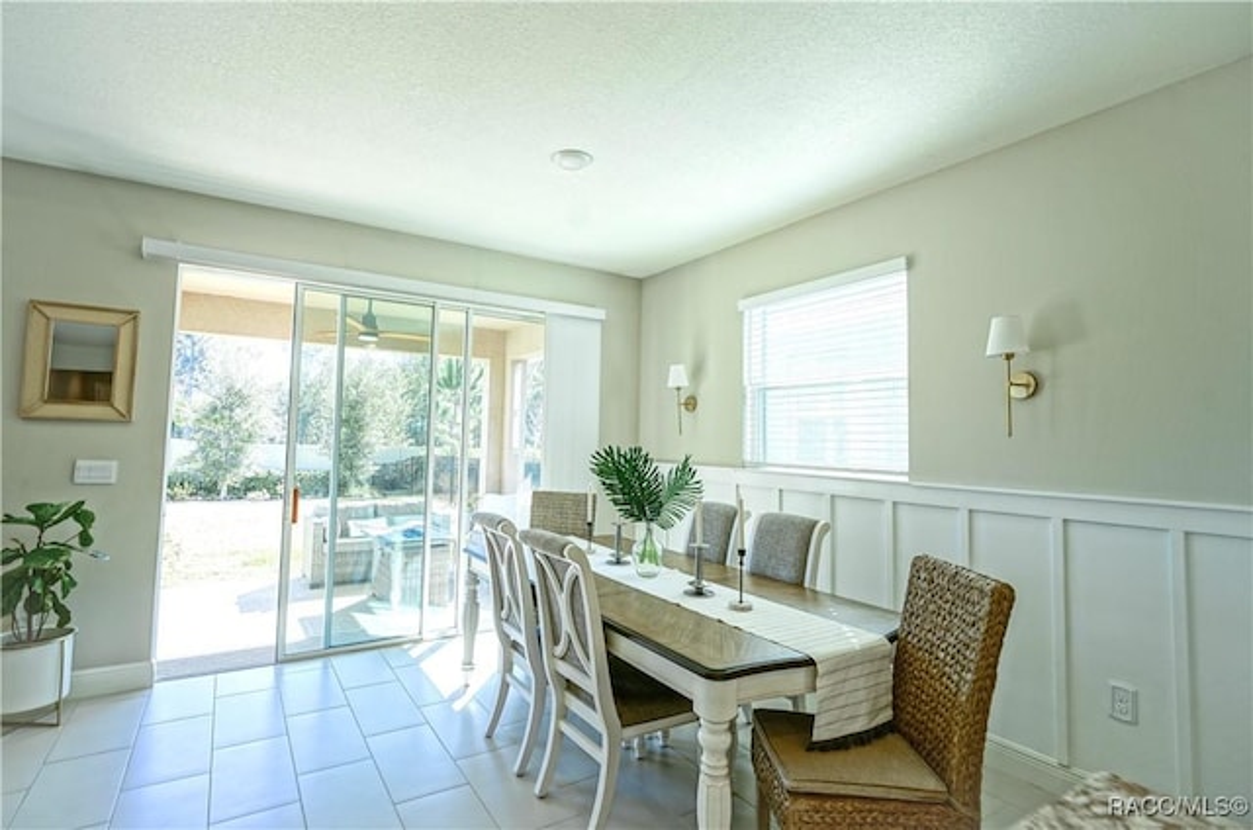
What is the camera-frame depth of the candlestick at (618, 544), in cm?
307.8
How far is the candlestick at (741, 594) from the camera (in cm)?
226.6
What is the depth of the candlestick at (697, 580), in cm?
243.6
